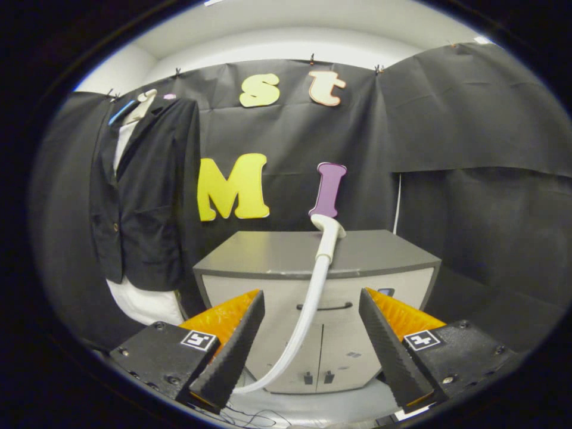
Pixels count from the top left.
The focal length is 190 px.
At what distance from the camera does the grey cabinet near (270,252) appear, in cm? A rough figure will do. Reply in plain English.
Answer:
The depth is 44 cm.
At what distance from the camera does the dark handle near (325,307) appear, in cm? A rough figure will do. Reply in plain English.
Answer:
The depth is 32 cm.
At what distance from the camera does the surface at (182,328) appear, in cm? A rough figure will do. Reply in plain English.
Answer:
The depth is 7 cm.
At what distance from the camera does the surface at (445,167) appear, in cm? A rough figure will do. Reply in plain English.
Answer:
The depth is 46 cm.
At what distance from the camera does the surface at (469,236) appear, in cm? A rough figure will do. Reply in plain English.
Answer:
The depth is 40 cm.
